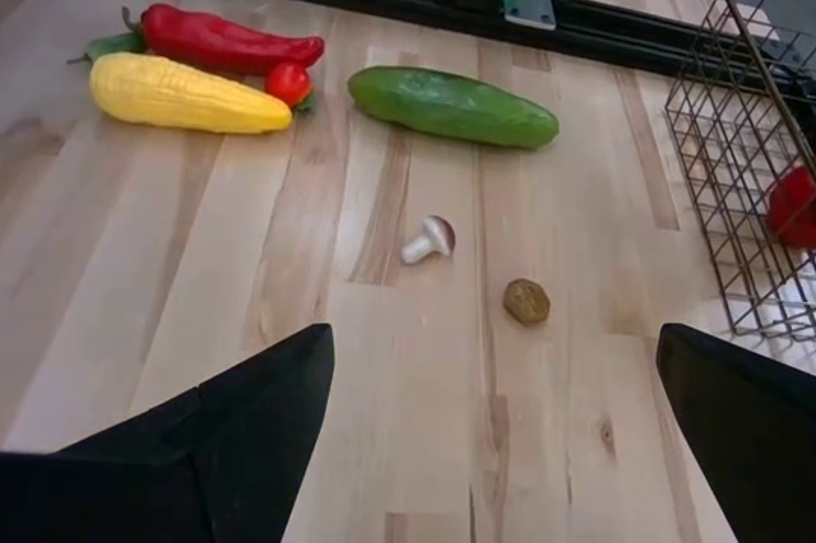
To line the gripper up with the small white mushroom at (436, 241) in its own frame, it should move 1.1 inches to the left and 1.7 inches down.
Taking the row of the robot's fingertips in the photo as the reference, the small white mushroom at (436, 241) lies above it.
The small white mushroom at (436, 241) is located 8.5 inches from the end effector's fingertips.
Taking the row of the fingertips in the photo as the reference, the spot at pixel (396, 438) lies below it.
